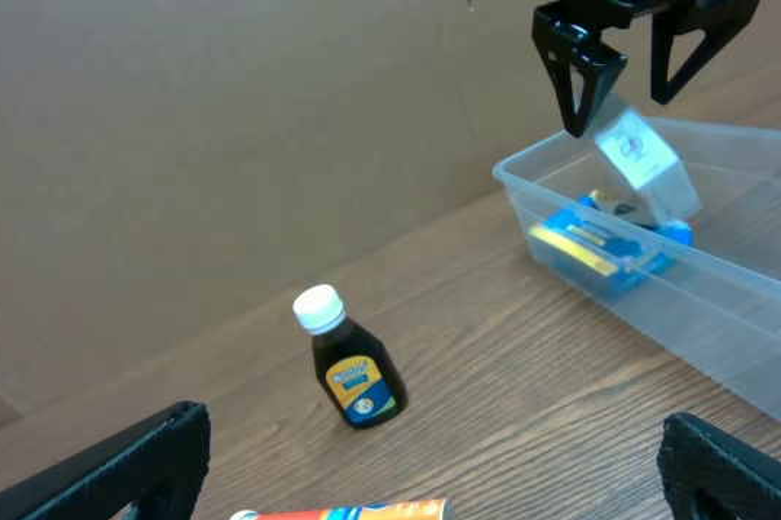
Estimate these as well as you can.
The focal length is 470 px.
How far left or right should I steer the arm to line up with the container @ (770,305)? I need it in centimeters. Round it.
right by 15
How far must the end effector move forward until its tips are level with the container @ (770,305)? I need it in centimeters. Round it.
11
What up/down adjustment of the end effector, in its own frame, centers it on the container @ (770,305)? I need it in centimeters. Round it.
down by 4
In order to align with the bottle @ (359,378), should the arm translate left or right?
left
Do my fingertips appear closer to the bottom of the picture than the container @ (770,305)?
yes
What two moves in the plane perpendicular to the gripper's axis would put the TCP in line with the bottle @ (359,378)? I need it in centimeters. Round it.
left by 5, then down by 14
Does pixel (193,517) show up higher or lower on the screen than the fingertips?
lower
